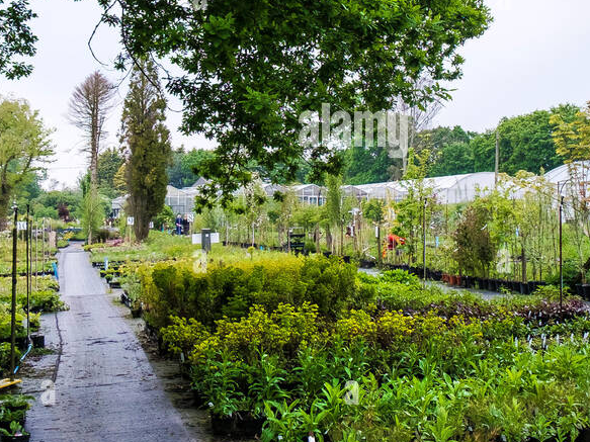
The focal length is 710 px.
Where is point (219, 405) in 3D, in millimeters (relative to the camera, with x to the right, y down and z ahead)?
(-617, 1527, 6069)

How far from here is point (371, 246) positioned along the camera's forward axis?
2424 centimetres

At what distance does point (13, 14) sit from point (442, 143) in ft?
198

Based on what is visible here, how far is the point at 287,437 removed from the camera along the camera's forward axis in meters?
5.02

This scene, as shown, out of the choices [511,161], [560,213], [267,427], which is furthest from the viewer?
[511,161]

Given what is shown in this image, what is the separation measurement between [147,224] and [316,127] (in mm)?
30751

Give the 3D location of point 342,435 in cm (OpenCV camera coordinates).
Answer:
(33, 143, 480)

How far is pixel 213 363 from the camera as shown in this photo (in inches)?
262

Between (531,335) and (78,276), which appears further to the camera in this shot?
(78,276)

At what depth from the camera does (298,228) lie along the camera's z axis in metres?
30.3

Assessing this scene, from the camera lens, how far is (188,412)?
22.7 ft

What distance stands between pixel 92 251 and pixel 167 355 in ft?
77.5

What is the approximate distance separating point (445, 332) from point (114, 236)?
36151mm

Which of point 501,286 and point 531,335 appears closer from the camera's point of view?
point 531,335

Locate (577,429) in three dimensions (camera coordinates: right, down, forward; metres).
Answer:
(2.02, 1.49, 4.98)

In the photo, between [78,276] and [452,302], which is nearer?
[452,302]

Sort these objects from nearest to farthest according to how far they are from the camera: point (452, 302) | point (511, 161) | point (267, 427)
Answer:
point (267, 427)
point (452, 302)
point (511, 161)

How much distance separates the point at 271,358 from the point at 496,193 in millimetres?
10832

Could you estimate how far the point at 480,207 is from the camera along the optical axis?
642 inches

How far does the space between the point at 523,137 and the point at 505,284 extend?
46.9 meters

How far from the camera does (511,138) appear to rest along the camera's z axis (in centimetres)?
6059

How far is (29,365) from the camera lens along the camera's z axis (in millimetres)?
9370

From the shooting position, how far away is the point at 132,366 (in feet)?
30.4
